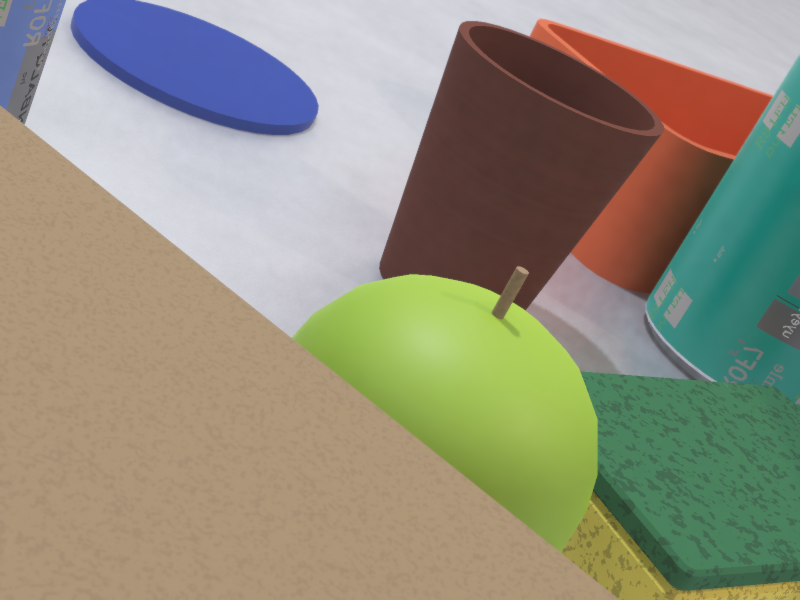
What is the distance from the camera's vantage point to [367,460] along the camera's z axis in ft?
0.580

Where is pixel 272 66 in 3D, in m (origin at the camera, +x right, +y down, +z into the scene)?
(-0.050, -0.091, 0.478)

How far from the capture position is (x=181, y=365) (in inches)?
6.96

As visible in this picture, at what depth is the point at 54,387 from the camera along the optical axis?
159mm

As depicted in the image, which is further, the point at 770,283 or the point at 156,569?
the point at 770,283

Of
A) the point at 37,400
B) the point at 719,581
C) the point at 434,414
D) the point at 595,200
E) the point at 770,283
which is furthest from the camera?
the point at 770,283

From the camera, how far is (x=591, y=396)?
0.964ft

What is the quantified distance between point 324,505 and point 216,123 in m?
0.270

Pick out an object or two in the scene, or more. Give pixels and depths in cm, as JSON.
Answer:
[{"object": "cup", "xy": [513, 162], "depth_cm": 32.7}]

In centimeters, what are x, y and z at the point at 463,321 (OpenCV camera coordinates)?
(1.1, 0.4, 21.9)

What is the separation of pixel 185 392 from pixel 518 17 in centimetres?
66.3

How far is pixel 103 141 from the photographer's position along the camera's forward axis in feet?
1.190

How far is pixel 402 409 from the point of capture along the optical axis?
0.206m

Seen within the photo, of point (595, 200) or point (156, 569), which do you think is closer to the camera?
point (156, 569)

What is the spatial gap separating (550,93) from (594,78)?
0.014 metres

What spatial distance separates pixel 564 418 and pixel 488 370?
1.7 centimetres

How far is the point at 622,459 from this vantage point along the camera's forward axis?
0.273 meters

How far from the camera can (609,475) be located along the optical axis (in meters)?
0.265
